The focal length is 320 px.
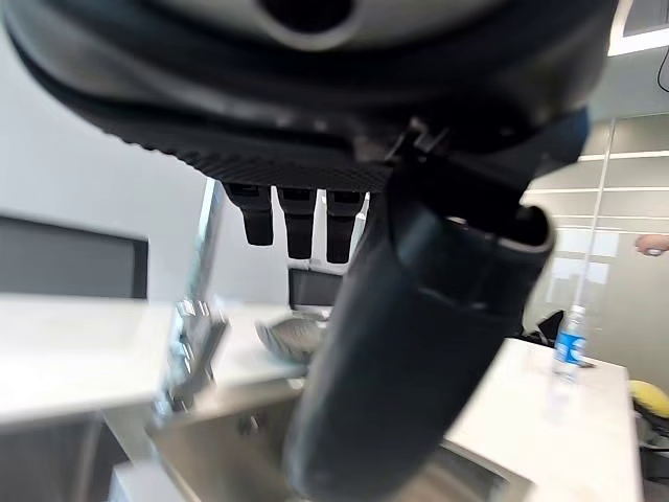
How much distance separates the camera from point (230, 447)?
387mm

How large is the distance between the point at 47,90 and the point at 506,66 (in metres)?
0.067

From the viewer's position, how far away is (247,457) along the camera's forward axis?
40.4 centimetres

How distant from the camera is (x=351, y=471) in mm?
70

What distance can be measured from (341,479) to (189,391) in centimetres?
32.5

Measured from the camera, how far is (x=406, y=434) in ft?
0.205

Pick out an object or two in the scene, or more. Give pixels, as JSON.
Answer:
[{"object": "bowl", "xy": [293, 335]}, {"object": "water bottle", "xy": [564, 340]}]

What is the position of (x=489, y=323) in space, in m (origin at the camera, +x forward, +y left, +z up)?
(0.053, -0.024, -0.010)

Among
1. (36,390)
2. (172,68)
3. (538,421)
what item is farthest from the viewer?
(538,421)

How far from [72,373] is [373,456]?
0.543 metres

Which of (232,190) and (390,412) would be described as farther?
(232,190)

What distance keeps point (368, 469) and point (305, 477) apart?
1.7 cm

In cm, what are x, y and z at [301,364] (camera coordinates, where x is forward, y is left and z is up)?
(60.5, 9.0, -19.4)

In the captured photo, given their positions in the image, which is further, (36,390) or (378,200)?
(36,390)

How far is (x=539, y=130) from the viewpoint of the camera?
50 mm

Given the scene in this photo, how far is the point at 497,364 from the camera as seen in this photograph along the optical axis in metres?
0.840

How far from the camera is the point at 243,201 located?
0.127 metres

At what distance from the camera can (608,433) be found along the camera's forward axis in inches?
20.29
